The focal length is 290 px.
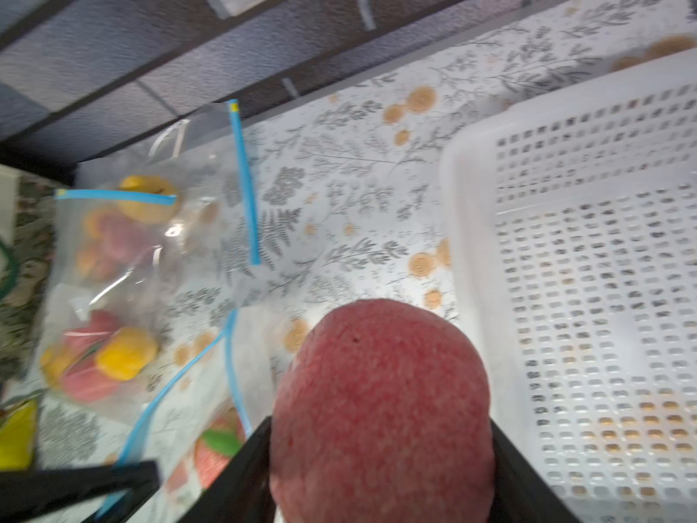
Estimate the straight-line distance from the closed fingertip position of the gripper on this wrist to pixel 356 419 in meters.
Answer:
0.026

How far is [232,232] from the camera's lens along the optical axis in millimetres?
463

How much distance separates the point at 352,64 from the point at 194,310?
1.410 ft

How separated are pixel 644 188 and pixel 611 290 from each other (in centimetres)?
10.3

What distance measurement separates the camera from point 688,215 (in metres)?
0.242

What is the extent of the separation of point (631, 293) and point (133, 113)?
2.449 feet

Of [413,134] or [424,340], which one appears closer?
[424,340]

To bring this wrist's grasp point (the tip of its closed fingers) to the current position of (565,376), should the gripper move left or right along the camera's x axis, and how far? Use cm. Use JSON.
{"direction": "right", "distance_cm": 19.0}

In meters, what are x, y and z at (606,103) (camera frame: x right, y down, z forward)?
(0.200, -0.114, 0.211)

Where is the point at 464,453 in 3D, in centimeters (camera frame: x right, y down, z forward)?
(2.9, 4.5, 7.1)

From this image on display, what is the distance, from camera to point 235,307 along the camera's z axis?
425 mm

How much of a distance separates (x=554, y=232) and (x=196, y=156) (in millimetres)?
562

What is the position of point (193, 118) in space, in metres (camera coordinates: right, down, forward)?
(-0.258, -0.224, 0.519)

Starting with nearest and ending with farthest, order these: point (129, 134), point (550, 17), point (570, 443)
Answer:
point (570, 443), point (550, 17), point (129, 134)

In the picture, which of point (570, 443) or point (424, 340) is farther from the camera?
point (570, 443)

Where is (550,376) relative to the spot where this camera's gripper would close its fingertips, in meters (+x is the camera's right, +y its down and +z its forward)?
(0.180, 0.049, 0.163)

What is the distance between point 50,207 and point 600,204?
2.839 ft

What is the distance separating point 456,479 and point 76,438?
63.8 centimetres

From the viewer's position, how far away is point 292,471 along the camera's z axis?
76 millimetres

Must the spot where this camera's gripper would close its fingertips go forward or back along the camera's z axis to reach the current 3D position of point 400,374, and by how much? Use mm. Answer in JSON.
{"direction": "back", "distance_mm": 19}

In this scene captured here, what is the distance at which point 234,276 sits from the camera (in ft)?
1.444

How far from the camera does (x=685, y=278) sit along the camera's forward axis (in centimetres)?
23.3

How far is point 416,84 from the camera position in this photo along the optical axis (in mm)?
400

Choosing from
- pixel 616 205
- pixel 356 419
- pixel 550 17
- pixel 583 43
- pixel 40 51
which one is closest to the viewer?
pixel 356 419

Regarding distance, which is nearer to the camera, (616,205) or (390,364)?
(390,364)

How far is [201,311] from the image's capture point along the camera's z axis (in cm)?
44.7

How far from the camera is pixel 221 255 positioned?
1.508ft
